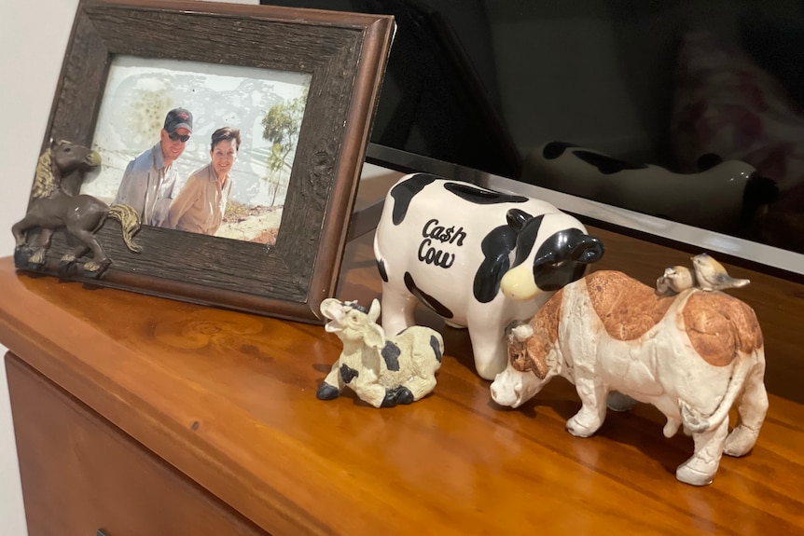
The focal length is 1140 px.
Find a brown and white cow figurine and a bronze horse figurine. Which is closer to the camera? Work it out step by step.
Brown and white cow figurine: at (647, 361), depth ≈ 56.6 cm
Bronze horse figurine: at (68, 213), depth ≈ 74.2 cm
Compare the depths: 56.6 < 74.2
Answer: brown and white cow figurine
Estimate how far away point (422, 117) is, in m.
0.81
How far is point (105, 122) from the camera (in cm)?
77.0
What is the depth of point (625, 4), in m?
0.67
